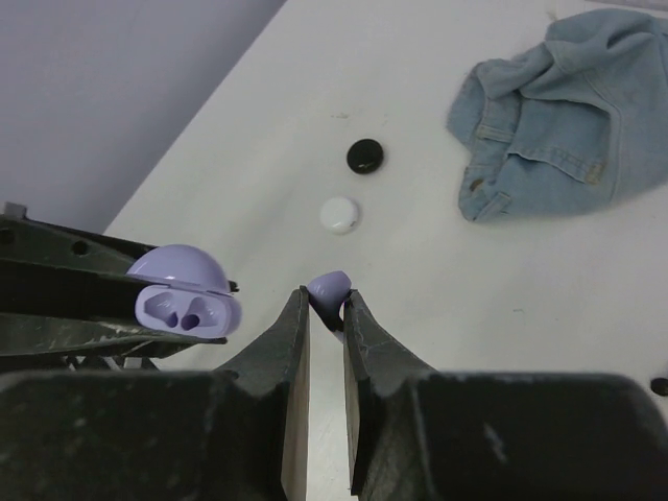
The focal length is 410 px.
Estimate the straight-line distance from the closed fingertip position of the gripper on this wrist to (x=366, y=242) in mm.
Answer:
347

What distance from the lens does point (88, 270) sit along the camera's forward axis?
20.7 cm

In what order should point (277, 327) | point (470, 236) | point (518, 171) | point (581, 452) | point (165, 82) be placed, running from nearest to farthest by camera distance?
point (581, 452)
point (277, 327)
point (518, 171)
point (470, 236)
point (165, 82)

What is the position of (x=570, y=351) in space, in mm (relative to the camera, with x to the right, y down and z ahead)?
(220, 92, 376)

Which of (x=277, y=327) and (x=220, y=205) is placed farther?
(x=220, y=205)

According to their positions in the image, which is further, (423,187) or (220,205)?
(220,205)

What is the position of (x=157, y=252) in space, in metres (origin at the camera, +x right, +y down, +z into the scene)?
(-0.077, 0.000, 0.177)

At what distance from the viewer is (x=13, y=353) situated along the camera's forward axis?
0.632ft

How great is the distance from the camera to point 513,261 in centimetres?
42.4

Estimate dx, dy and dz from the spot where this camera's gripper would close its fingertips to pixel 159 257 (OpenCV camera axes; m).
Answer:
(-0.074, -0.014, 0.026)

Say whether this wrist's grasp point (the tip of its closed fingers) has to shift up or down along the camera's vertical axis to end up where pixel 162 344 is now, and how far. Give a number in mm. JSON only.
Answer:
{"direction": "down", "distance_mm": 36}

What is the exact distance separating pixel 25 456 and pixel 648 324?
17.86 inches

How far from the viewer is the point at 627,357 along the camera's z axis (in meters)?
0.358

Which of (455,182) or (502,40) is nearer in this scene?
(455,182)

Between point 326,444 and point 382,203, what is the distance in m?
0.282

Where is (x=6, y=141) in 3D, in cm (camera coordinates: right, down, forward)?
(-45.9, -15.5, 56.6)

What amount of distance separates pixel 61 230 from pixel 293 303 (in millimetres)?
155

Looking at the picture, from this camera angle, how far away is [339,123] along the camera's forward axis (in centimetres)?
57.8

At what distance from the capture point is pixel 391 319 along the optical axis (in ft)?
1.468

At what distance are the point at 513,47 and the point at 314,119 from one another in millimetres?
279

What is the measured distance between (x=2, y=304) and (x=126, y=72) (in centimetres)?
55.8

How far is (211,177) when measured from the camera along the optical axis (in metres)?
0.631

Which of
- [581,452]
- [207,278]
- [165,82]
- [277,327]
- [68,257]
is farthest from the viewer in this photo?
[165,82]

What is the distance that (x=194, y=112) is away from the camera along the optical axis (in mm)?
756

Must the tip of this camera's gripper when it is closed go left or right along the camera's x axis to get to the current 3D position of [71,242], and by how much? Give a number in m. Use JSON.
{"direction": "left", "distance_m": 0.132}

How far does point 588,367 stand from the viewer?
0.366 metres

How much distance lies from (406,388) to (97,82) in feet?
2.407
